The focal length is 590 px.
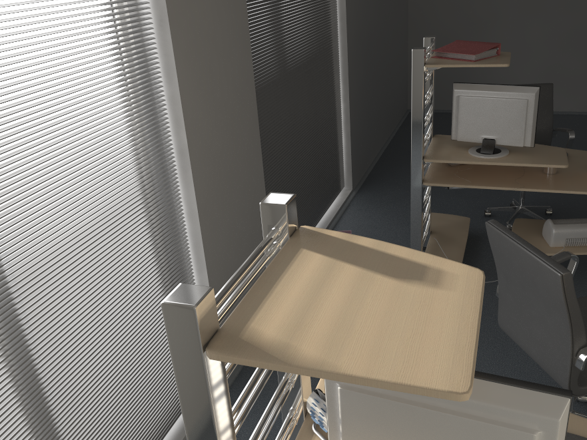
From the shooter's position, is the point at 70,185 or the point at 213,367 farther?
the point at 70,185

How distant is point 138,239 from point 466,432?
1.64m

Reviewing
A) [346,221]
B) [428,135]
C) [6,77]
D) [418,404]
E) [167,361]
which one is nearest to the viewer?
[418,404]

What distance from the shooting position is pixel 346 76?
5.15m

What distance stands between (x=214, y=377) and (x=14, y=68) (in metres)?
1.21

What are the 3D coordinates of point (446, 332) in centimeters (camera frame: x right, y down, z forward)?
(28, 21, 108)

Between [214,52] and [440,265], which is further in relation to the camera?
[214,52]

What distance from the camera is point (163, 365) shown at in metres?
2.72

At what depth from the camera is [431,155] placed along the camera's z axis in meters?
3.75

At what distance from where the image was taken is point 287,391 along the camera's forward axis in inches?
65.1

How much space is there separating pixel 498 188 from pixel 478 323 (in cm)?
270

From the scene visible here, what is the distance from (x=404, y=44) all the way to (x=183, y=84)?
558cm

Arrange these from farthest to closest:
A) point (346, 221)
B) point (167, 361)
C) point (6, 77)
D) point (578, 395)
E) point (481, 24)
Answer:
point (481, 24) > point (346, 221) > point (167, 361) > point (578, 395) > point (6, 77)

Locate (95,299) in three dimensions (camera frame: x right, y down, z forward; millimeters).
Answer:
(-747, 299, 2239)

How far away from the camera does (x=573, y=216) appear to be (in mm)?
4811

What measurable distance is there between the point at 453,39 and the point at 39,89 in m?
6.71

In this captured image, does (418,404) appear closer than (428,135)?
Yes

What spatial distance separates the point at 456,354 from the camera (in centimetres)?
102

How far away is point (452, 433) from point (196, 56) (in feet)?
6.62

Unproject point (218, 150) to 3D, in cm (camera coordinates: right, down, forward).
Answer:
(-37, -34, 294)

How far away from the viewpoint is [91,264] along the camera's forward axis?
220 cm

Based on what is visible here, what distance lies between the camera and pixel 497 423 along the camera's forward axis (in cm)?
118

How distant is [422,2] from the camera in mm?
7581
